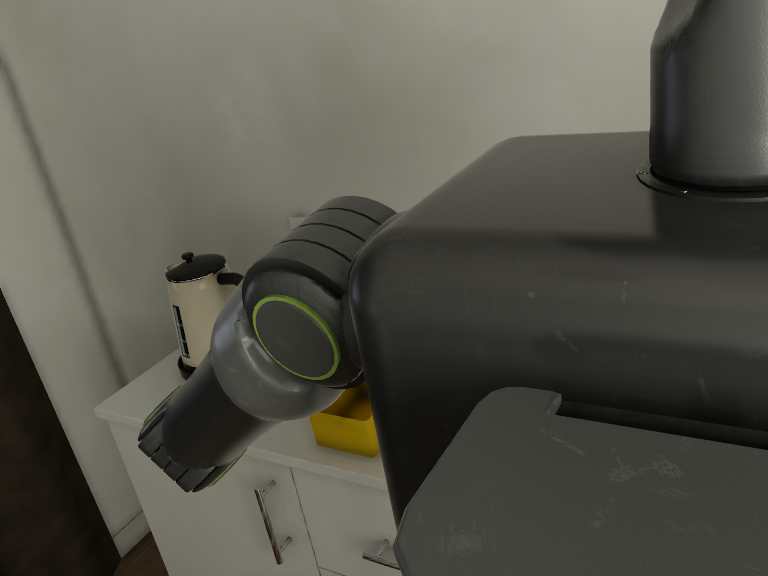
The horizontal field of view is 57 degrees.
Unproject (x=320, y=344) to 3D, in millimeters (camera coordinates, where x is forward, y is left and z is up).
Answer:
(408, 37, -33)

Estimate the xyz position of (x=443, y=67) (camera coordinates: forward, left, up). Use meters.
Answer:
(1.170, -0.099, 0.367)

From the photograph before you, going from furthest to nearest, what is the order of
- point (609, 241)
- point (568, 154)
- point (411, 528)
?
point (568, 154)
point (609, 241)
point (411, 528)

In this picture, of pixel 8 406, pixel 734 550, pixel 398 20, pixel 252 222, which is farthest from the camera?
pixel 8 406

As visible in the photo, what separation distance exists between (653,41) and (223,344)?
327 mm

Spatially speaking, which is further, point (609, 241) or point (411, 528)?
point (609, 241)

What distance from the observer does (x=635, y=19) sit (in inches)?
39.25

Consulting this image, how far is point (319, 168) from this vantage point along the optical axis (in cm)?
139.0

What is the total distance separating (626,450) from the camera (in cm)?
19.5

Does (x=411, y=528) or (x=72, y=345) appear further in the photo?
(x=72, y=345)

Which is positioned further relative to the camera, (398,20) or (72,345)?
(72,345)

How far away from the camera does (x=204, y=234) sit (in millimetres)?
1640

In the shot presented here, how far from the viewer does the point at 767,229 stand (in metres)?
0.222

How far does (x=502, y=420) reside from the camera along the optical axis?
8.54 inches

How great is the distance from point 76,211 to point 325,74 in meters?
0.914

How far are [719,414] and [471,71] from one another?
101.0 cm

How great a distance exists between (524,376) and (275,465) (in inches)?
39.04

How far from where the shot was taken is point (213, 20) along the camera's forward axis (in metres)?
1.358

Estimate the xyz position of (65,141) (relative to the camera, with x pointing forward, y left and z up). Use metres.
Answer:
(1.740, 0.788, 0.363)

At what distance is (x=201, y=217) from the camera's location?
1.620 metres

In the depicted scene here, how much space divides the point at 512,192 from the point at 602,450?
0.435ft

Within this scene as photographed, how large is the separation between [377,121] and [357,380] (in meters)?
0.916

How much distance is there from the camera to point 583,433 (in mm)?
205
